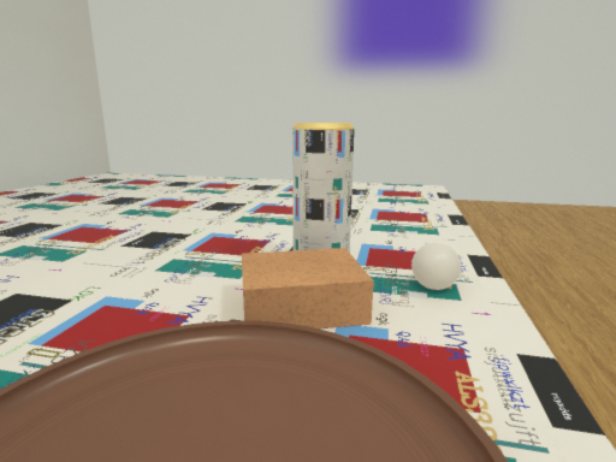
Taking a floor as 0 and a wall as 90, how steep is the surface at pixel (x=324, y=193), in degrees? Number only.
90

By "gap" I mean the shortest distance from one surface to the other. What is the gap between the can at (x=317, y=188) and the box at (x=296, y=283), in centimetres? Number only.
1.3

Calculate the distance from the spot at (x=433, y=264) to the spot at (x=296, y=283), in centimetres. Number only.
12.0

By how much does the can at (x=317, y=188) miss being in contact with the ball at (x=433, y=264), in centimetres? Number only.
5.7

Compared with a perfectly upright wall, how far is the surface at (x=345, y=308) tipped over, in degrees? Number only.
0

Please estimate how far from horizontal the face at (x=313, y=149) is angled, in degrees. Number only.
90

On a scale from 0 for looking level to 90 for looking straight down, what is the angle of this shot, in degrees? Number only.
16

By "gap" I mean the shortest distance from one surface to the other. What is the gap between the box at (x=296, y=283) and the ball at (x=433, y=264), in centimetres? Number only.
5.3

